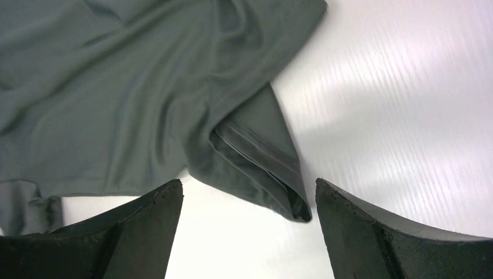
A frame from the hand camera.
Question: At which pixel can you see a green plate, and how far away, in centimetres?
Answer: No green plate in view

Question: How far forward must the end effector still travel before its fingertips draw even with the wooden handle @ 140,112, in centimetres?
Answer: Not in this picture

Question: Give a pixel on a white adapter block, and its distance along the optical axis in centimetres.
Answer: Not in the image

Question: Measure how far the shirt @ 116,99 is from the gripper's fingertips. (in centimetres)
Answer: 20.3

